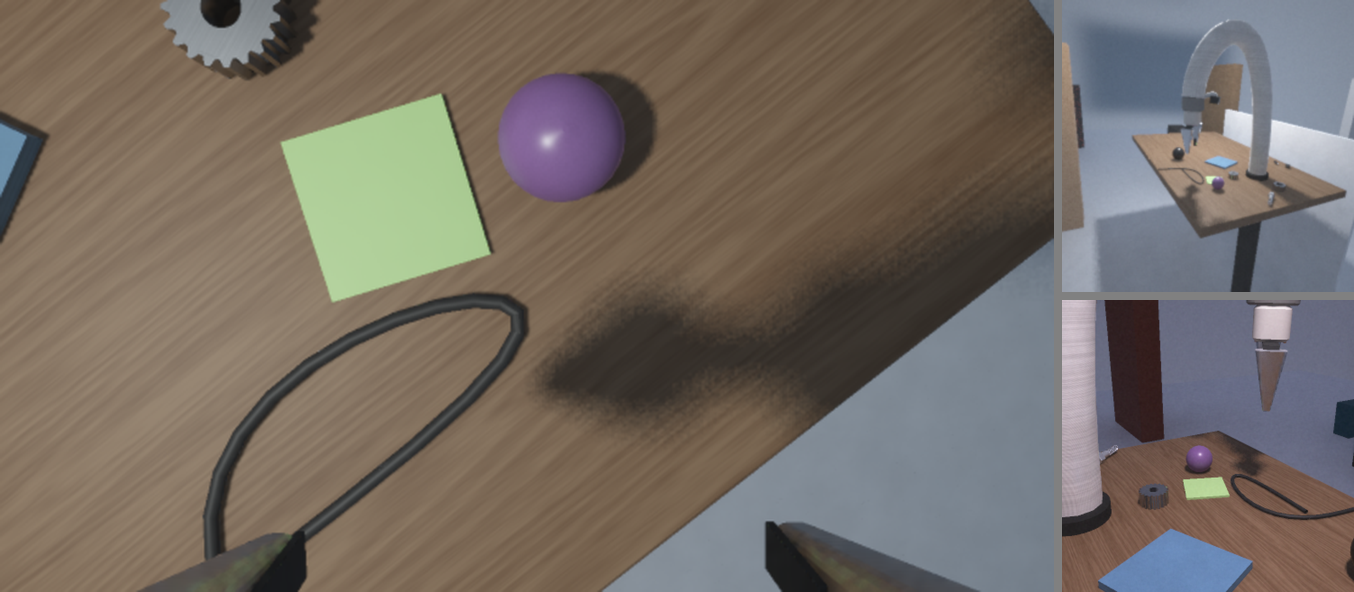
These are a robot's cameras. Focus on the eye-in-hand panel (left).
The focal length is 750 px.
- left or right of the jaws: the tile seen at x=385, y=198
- left
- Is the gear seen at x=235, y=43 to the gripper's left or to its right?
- left
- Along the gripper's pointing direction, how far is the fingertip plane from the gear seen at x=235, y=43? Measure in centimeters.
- 10.4 cm
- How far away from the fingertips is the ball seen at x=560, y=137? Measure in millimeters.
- 127 mm
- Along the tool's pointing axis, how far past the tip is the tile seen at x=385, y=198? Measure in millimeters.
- 121 mm
